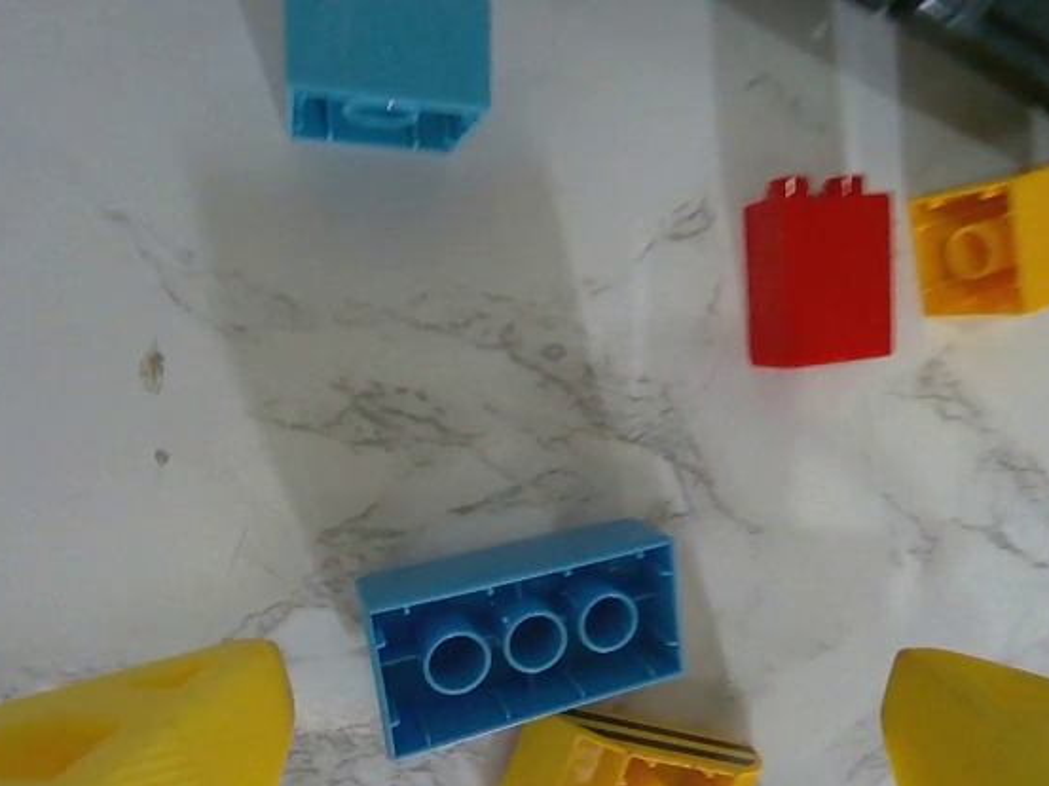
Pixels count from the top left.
Suppose wrapping paper unrolled sideways across the frame reached the blue lego at (513, 635) first and the red lego at (820, 285) second. Which edge, left or right, did it start at?
=> Left.
Drawing a vertical divider line midway between the red lego at (820, 285) and the blue lego at (513, 635), which side of it is the blue lego at (513, 635) on, left or right?
=> Left.
